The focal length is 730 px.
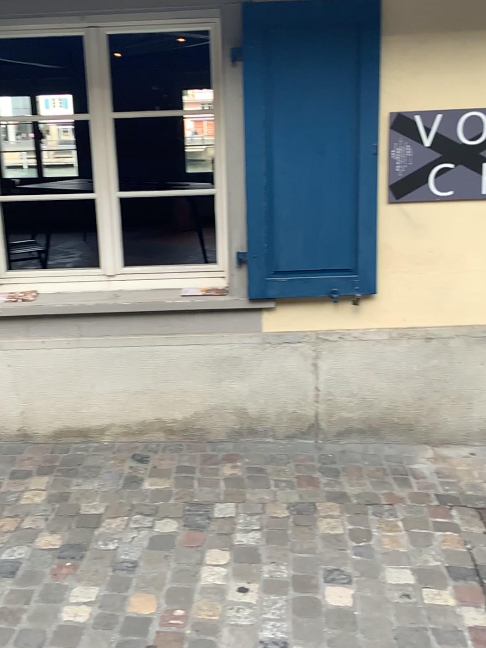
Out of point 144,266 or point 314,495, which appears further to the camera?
point 144,266

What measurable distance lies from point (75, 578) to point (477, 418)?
1981 millimetres

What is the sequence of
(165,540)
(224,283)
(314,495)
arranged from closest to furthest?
1. (165,540)
2. (314,495)
3. (224,283)

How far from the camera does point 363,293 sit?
3.32 m

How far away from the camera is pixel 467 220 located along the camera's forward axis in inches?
128

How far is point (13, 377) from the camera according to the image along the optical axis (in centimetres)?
336

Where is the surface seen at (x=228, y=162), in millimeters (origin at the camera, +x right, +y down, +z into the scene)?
(-63, -698, 3128)

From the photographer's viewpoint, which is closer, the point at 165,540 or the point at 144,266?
the point at 165,540

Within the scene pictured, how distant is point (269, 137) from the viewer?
122 inches

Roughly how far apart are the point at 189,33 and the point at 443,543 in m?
2.29

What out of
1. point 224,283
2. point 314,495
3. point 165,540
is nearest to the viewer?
point 165,540

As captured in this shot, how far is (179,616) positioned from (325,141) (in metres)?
1.94

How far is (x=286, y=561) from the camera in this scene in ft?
8.53

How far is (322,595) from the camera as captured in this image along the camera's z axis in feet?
7.96

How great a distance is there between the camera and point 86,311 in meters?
3.31

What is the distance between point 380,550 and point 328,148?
5.31 ft

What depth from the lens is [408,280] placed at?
3.33m

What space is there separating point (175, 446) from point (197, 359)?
0.41 m

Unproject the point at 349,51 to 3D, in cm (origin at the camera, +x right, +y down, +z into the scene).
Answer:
(45, -115, 304)

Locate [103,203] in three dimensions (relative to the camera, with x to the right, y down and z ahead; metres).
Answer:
(-0.66, -0.57, 3.42)

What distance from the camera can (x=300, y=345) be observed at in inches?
132

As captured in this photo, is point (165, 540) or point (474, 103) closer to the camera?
point (165, 540)

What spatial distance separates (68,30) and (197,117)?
0.68 meters
